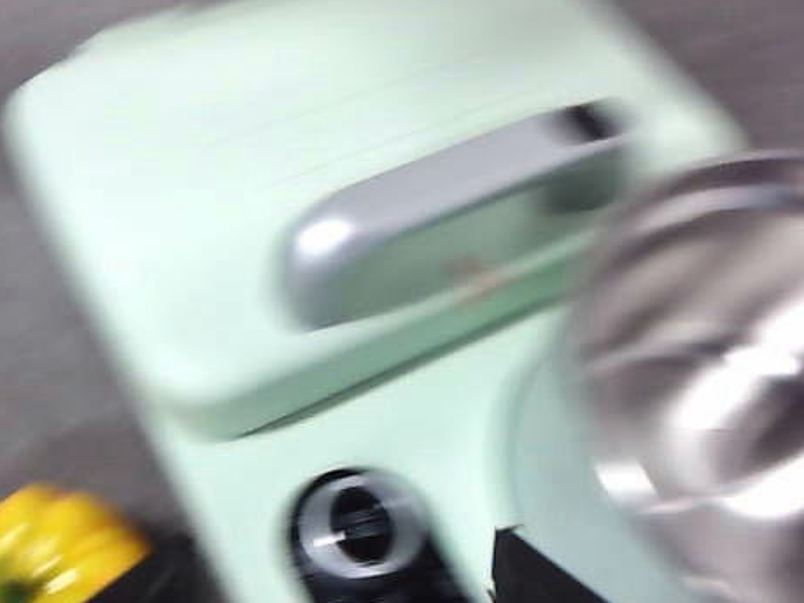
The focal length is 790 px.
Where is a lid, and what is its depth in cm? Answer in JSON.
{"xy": [200, 135], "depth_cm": 29.8}
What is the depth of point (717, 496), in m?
0.28
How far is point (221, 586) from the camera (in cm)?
30.7
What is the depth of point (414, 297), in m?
0.27
